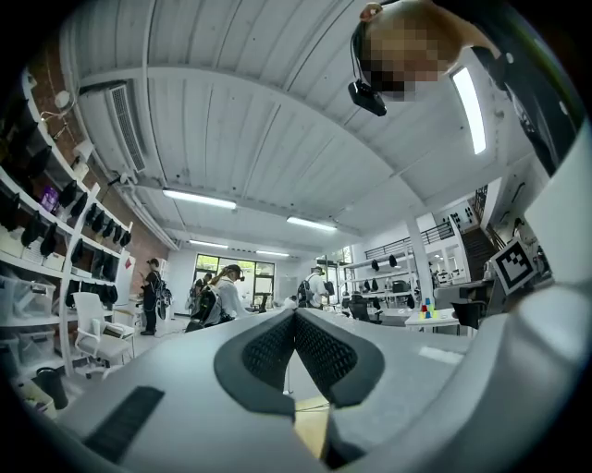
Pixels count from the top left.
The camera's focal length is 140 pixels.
How far is the point at (351,212) beyond the point at (333,187) as seen from the camera?
=> 0.73 m
Determine whether the point at (297,148) is positioned at a distance of less than 1 m from the camera. Answer yes or no.
=> no
How far from the camera would you say the point at (301,212) is?
=> 3.09 m
The point at (333,187) from the point at (297,148), distance?
=> 1.00 m
